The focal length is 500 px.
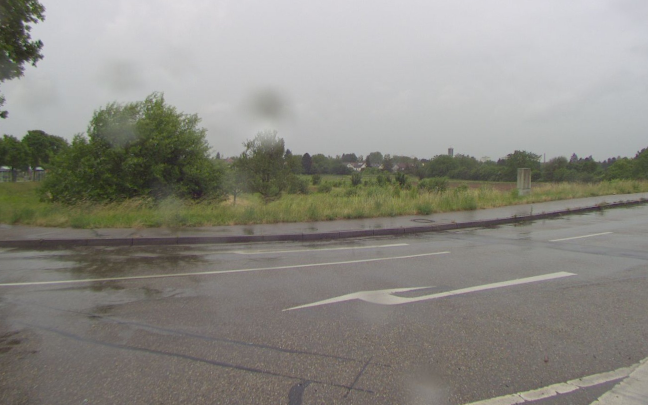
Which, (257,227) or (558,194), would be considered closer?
(257,227)

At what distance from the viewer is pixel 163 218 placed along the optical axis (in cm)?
1368

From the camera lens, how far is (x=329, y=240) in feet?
38.4

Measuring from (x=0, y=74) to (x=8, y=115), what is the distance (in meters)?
3.92

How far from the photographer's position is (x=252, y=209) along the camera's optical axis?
1428 centimetres

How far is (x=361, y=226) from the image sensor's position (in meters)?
15.4

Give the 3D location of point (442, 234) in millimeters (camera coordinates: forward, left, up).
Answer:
(12560, -2897, -754)

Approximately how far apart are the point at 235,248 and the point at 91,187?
12880 mm

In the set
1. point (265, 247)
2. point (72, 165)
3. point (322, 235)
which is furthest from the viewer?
point (72, 165)

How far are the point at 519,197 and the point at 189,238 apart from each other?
15.4m

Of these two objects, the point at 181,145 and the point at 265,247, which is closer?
the point at 265,247

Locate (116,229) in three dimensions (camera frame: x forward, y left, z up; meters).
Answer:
(12.21, 5.22, -0.66)

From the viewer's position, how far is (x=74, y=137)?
2359 cm

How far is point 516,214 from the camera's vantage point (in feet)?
54.3

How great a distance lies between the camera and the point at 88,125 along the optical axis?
958 inches

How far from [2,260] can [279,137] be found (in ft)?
130

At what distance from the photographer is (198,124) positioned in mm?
24456

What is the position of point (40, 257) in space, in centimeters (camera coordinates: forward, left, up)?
(900, 529, -100)

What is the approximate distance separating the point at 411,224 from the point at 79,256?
28.1 feet

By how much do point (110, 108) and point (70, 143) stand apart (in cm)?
262

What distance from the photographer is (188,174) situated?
69.2ft

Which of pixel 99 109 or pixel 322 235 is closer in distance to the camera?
pixel 322 235

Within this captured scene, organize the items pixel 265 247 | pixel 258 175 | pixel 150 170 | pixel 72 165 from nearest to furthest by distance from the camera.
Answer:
pixel 265 247 → pixel 150 170 → pixel 72 165 → pixel 258 175
